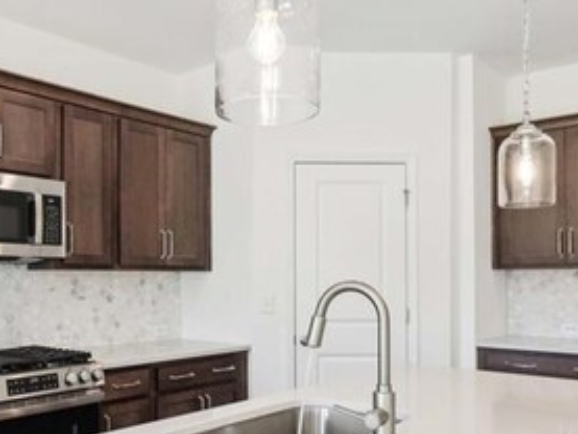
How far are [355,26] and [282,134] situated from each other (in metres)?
0.76

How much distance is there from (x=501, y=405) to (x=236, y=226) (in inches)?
91.6

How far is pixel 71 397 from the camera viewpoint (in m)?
2.88

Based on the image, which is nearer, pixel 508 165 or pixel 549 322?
pixel 508 165

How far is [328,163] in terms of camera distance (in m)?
4.22

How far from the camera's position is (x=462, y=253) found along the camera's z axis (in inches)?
169

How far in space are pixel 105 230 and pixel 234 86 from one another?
200 centimetres

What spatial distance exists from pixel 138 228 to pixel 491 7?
85.2 inches

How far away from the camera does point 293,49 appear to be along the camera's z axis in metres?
1.81

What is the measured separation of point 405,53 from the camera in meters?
4.29

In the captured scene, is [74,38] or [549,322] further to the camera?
[549,322]

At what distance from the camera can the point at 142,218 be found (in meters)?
3.81

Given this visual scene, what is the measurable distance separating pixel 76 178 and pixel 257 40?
6.54 ft

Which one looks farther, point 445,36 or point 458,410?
point 445,36

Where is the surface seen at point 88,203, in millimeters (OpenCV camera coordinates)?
(-1063, -71, 3476)

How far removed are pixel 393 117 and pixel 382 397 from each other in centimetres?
278

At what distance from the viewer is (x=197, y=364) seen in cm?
370

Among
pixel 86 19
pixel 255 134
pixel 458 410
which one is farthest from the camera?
pixel 255 134

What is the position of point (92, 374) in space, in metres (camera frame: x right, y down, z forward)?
(-0.91, 0.73, 3.00)

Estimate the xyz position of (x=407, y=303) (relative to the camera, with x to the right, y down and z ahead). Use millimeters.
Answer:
(701, 532, 4159)

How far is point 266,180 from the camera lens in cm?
420

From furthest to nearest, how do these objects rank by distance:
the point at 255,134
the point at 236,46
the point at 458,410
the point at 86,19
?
1. the point at 255,134
2. the point at 86,19
3. the point at 458,410
4. the point at 236,46

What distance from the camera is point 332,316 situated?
4.09 meters
